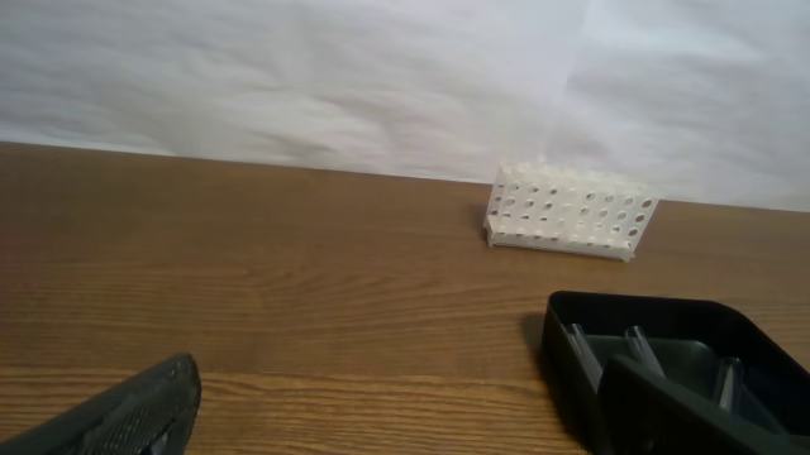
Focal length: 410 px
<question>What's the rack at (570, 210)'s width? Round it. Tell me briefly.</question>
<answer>My estimate is 10cm.</answer>
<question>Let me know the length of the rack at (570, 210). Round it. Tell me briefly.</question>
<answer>Estimated 19cm.</answer>
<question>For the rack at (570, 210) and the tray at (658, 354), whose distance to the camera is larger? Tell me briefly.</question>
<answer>The rack, I'd say.</answer>
